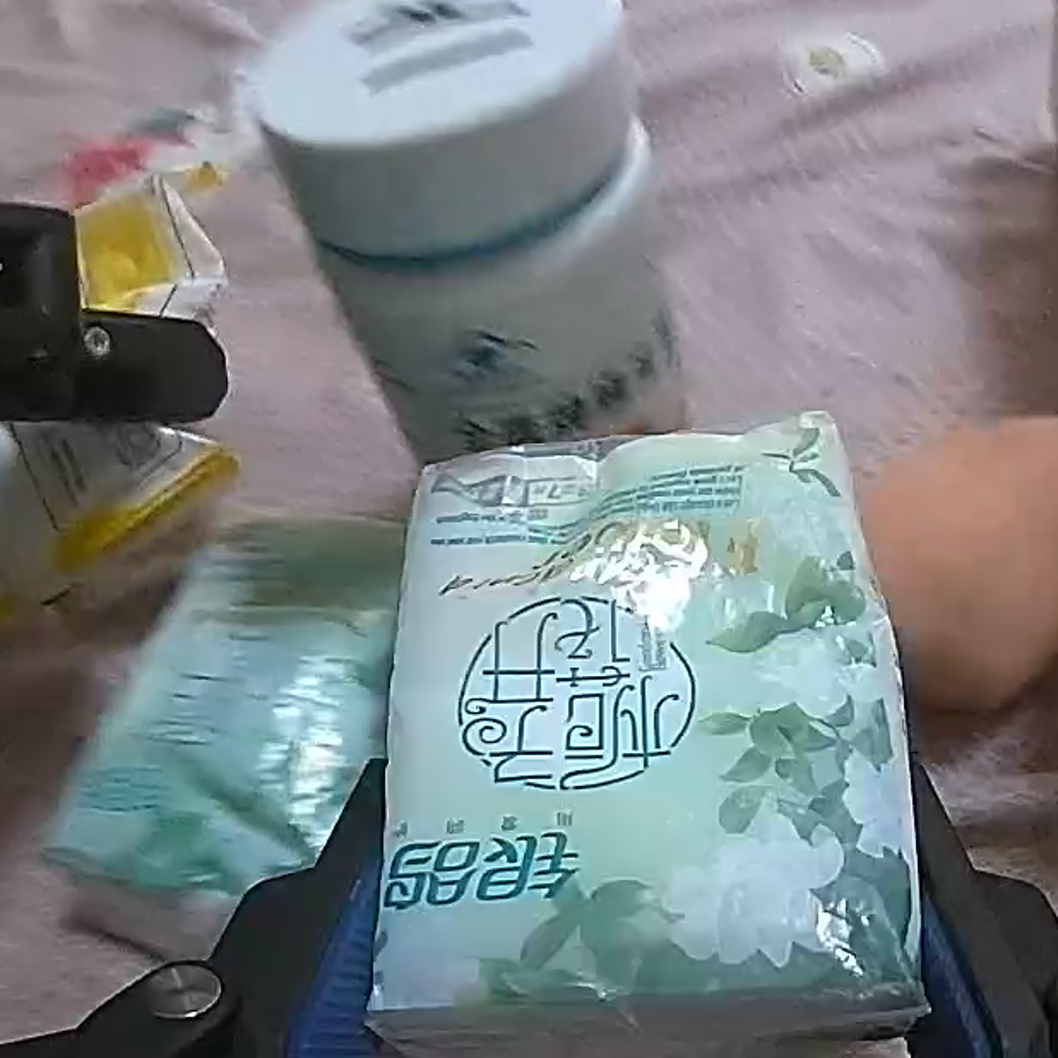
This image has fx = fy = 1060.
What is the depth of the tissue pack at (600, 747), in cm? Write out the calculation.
True span: about 5.4 cm
Endpoints: (382, 749), (909, 745)
Span in pixels = sqrt((909 - 382)^2 + (749 - 745)^2) = 527 px
Depth = focal length * true span / span in pixels = 1060 * 5.4 / 527 = 10.9 cm
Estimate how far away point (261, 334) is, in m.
0.244
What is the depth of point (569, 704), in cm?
10.6
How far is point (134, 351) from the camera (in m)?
0.159
